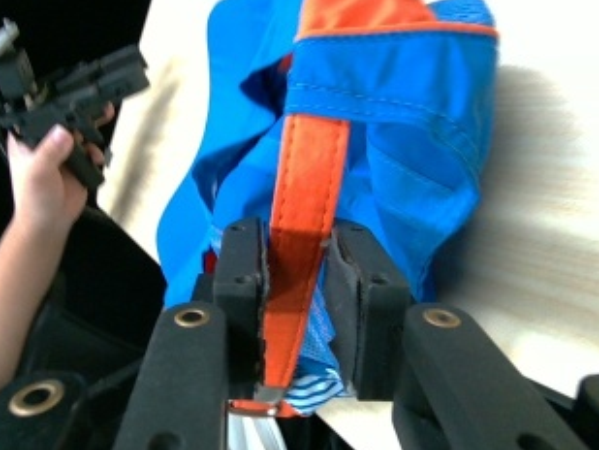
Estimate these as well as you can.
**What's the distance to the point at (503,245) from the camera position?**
About 5.1in from the camera.

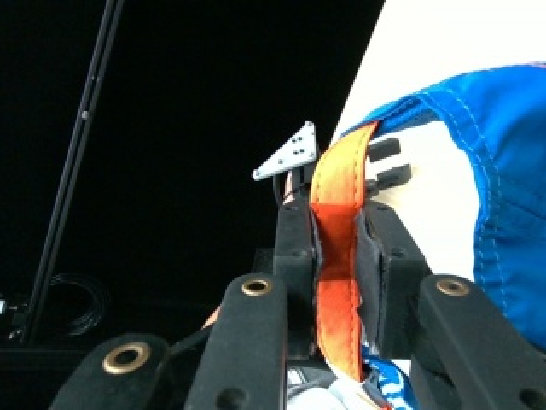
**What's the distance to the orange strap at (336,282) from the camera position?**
About 4.6in from the camera.

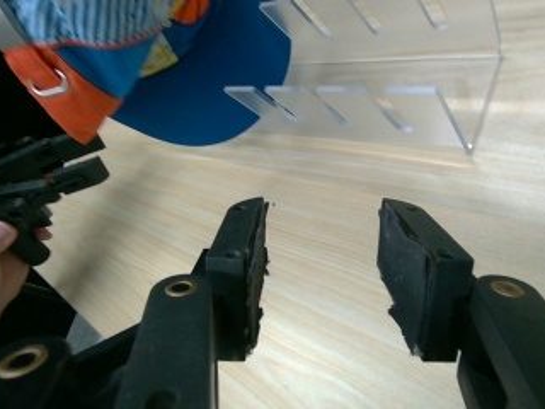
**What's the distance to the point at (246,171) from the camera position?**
About 12.3in from the camera.

